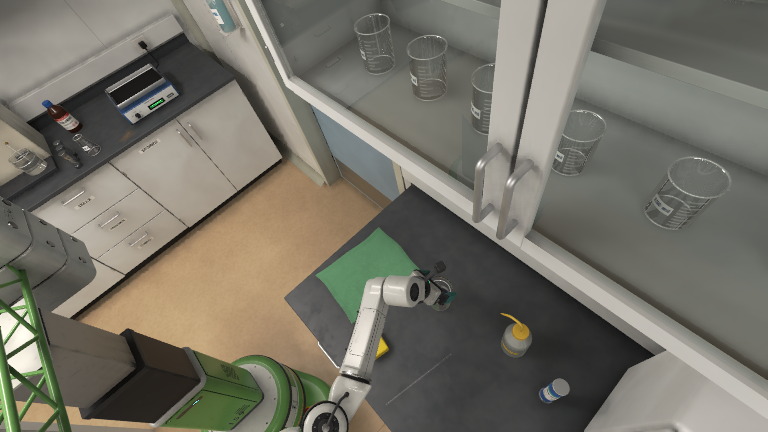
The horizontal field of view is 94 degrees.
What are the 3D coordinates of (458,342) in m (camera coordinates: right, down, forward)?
(0.234, 0.397, 1.125)

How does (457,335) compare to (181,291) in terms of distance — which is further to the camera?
(181,291)

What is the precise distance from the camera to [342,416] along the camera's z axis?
2.479 ft

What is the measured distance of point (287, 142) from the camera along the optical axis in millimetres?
2809

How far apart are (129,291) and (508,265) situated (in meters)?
2.567

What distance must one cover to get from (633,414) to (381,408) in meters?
0.639

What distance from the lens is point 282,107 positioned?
2231 mm

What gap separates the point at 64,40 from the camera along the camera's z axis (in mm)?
2079

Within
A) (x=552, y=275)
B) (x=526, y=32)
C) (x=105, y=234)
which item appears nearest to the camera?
(x=526, y=32)

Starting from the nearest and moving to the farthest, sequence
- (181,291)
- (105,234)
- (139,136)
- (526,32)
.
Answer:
(526,32)
(139,136)
(105,234)
(181,291)

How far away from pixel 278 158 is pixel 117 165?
3.394 feet

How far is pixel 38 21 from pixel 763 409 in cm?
306.2

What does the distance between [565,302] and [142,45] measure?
275.6cm

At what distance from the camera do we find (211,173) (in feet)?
8.069

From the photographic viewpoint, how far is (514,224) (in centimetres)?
47.5

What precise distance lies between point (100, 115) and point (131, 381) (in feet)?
6.465

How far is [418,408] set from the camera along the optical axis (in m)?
1.046

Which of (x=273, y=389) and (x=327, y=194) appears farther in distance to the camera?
(x=327, y=194)

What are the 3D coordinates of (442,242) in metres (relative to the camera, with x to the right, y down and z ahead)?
(0.216, 0.098, 1.322)

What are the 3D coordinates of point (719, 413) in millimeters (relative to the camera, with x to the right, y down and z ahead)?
(498, 293, 532)

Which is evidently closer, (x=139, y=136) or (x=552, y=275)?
(x=552, y=275)

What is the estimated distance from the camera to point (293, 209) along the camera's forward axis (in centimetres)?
264.0

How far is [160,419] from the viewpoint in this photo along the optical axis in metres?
1.079
